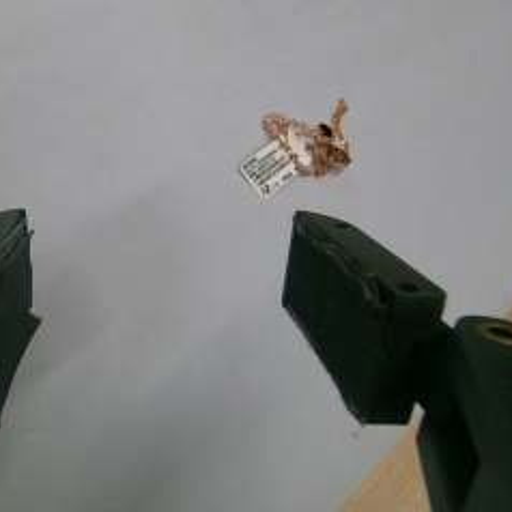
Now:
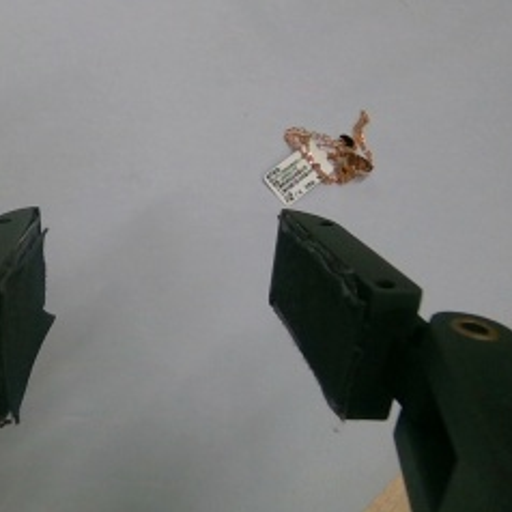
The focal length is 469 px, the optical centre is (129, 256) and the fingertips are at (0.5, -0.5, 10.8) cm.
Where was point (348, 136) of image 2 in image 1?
[327, 125]
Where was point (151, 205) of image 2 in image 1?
[121, 195]
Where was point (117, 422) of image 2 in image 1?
[99, 426]
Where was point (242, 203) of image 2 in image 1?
[217, 194]
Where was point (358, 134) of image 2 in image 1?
[336, 123]
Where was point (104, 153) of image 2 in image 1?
[69, 136]
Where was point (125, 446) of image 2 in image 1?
[108, 451]
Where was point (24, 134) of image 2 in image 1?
out of view
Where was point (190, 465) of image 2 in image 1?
[174, 471]
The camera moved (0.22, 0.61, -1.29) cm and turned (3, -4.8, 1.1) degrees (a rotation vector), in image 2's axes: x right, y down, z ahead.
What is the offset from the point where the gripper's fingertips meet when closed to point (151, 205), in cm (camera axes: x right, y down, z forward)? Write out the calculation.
In image 1: (121, 195)
Lens distortion: small
Without the rotation = (121, 195) rotated by (-3, 4.8, -1.1) degrees = (159, 220)
Disparity in y = 220 − 205 = 15 px
Pixels from centre = 220 − 256 = -36 px
Depth = (focal length × move down − pixels from centre × move ahead) ÷ disparity = (469 × 0.61 − (-36) × (-1.29)) ÷ 15 = (286.09 − 46.44) ÷ 15 = 239.65 ÷ 15 = 16.0 cm
Right of the camera = (x − centre x) × depth ÷ focal length = (151 − 129) × 16.0 ÷ 469 = 0.8 cm
Down from the camera = (y − centre y) × depth ÷ focal length = (205 − 256) × 16.0 ÷ 469 = -1.7 cm
Offset = (right, down, depth) − fingertips = (0.8, -1.7, 16.0) − (0.5, -0.5, 10.8) = (0.3, -1.2, 5.2) cm
Is that point where the fingertips would close? no
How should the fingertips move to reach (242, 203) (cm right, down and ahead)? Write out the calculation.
In image 1: (217, 194)
Lens distortion: small
Without the rotation = (217, 194) rotated by (-3, 4.8, -1.1) degrees = (257, 216)
Disparity in x = 257 − 242 = 15 px
Pixels from centre = 257 − 129 = 128 px
Depth = (focal length × move right − pixels from centre × move ahead) ÷ disparity = (469 × 0.22 − 128 × (-1.29)) ÷ 15 = (103.18 − (-165.12)) ÷ 15 = 268.3 ÷ 15 = 17.9 cm
Right of the camera = (x − centre x) × depth ÷ focal length = (242 − 129) × 17.9 ÷ 469 = 4.3 cm
Down from the camera = (y − centre y) × depth ÷ focal length = (203 − 256) × 17.9 ÷ 469 = -2.0 cm
Offset = (right, down, depth) − fingertips = (4.3, -2.0, 17.9) − (0.5, -0.5, 10.8) = (3.8, -1.5, 7.1) cm
Is that point where the fingertips would close? no
